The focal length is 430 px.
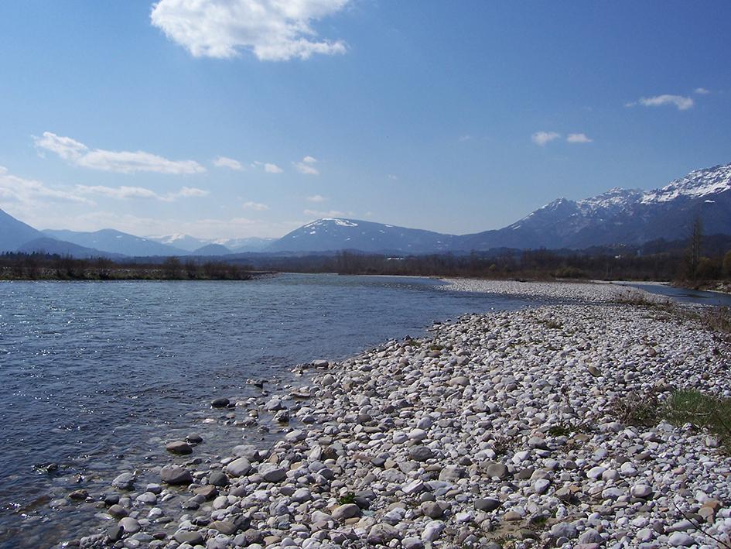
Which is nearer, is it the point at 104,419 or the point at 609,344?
the point at 104,419

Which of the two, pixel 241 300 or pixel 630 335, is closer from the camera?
pixel 630 335

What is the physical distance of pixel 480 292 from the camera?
59.9 m

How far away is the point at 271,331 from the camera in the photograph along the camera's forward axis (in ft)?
75.1

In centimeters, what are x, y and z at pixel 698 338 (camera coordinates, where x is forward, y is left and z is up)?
(1709, -1339, -258)

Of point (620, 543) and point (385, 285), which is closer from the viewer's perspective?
point (620, 543)

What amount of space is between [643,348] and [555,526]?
12.4m

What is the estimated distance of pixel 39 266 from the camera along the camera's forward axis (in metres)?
69.0

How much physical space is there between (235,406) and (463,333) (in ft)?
44.0

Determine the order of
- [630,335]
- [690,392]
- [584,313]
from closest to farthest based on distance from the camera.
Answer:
[690,392]
[630,335]
[584,313]

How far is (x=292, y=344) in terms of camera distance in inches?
769

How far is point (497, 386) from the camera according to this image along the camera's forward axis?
1106cm

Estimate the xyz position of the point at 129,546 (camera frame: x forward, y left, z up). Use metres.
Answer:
(5.26, 2.91, -3.35)

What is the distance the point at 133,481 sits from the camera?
22.7 feet

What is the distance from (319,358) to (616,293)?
158ft

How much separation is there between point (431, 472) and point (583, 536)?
2.54 m

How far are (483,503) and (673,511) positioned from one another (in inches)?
82.4

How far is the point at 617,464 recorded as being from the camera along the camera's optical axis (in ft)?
20.4

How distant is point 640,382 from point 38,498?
12371 millimetres

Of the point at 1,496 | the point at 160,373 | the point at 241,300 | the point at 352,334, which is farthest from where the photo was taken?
the point at 241,300

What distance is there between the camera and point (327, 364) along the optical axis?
50.0 feet

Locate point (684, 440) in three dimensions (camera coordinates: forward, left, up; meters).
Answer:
(6.73, -5.04, -2.62)

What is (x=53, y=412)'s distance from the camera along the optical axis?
10.2 metres
